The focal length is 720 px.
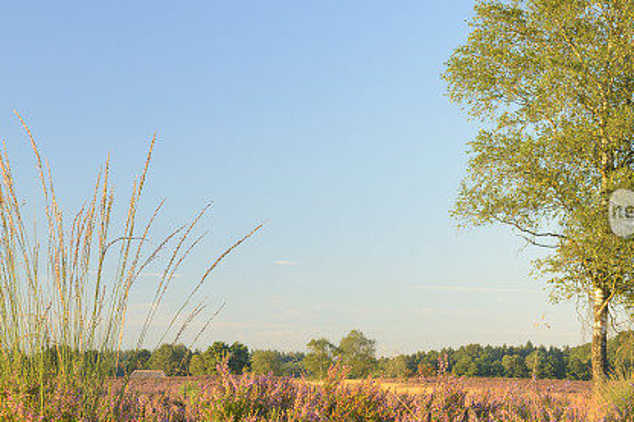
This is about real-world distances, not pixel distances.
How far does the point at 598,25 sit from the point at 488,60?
9.74 feet

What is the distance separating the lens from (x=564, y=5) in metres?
17.8

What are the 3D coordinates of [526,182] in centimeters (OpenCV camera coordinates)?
(531, -73, 1800)

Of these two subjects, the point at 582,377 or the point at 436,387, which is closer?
the point at 436,387

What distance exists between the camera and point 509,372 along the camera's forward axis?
30.7 m

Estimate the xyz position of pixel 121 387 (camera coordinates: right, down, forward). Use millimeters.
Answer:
(-1340, 1213, 4961)

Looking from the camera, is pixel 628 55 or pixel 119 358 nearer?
pixel 119 358

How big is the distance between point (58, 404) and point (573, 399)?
5.01 meters

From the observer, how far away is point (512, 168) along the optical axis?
17868 mm

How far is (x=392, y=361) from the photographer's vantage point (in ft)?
24.3

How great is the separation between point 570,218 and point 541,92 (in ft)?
10.5

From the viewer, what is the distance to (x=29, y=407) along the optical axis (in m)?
4.33

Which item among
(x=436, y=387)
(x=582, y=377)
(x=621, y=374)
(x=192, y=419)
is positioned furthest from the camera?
(x=582, y=377)

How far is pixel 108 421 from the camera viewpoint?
433 centimetres

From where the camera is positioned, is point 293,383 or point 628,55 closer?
point 293,383

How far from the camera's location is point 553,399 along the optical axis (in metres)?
6.09

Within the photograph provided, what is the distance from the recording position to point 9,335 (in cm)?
510

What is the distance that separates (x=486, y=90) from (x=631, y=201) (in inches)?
183

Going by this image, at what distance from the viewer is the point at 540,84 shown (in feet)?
57.8

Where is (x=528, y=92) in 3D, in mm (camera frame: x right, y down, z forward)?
(5531, -3108, 18604)

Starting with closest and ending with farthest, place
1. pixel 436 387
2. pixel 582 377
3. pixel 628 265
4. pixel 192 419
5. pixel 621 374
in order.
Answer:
pixel 192 419, pixel 436 387, pixel 621 374, pixel 628 265, pixel 582 377

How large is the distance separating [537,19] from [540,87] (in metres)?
2.03

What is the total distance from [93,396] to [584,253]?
14.6 meters
